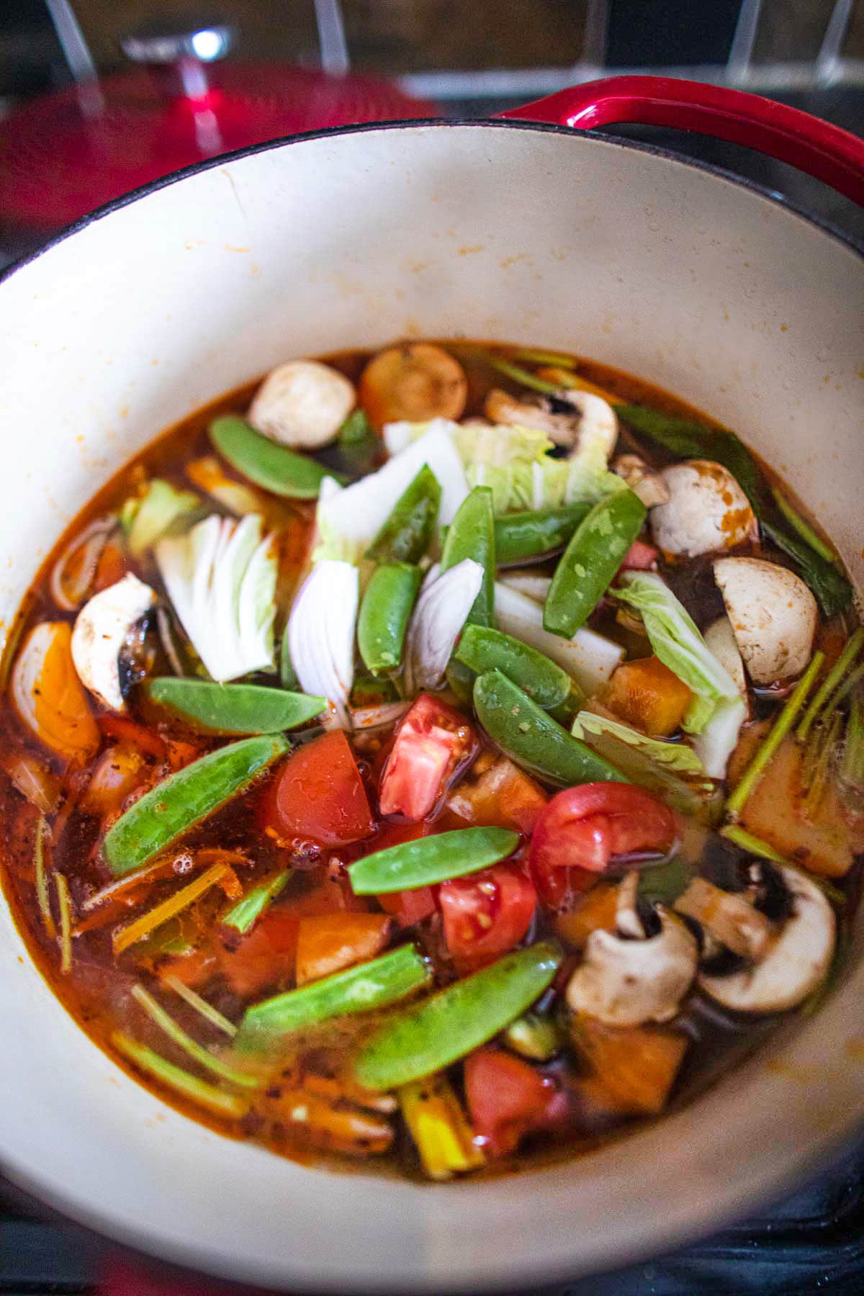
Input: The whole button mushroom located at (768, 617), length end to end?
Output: 0.039 m.
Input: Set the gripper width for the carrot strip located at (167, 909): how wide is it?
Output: 0.005 m.
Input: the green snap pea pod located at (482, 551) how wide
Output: 0.016 m.
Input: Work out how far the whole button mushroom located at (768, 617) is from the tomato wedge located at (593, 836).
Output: 0.089 m.
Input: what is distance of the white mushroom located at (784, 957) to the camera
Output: 0.305 m.
